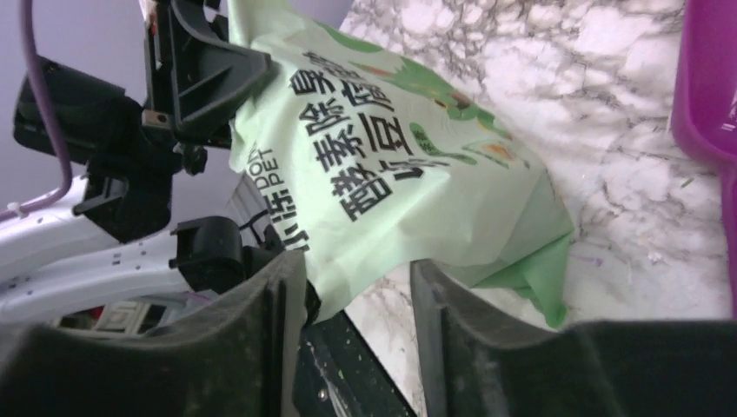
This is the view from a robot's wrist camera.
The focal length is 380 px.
The distance from the camera to the spot at pixel (89, 225) is 34.5 cm.
The distance from the camera to the spot at pixel (195, 65) is 25.5 cm.
The distance from the camera to the spot at pixel (109, 97) is 29.1 cm.
The distance from the camera to the spot at pixel (163, 248) is 43.5 cm.
The distance from the camera to the spot at pixel (183, 139) is 25.6 cm.
